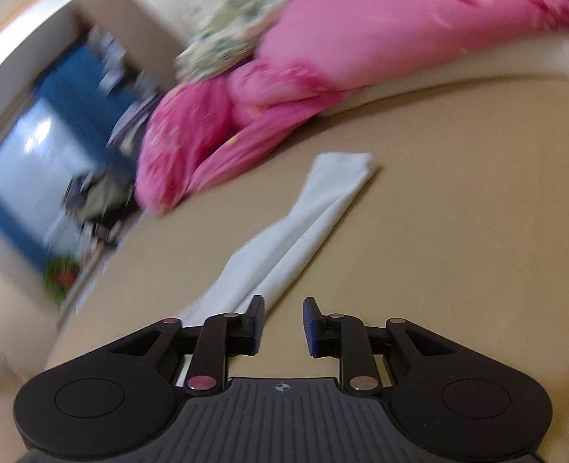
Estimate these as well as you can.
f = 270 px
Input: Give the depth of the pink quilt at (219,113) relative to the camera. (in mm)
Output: It's about 697 millimeters away.
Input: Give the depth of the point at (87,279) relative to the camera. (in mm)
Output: It's about 1633 millimeters away.
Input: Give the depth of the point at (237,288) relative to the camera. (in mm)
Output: It's about 290 millimeters away.
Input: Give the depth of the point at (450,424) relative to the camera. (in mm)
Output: It's about 38 millimeters away.
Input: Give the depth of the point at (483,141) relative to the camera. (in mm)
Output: It's about 219 millimeters away.
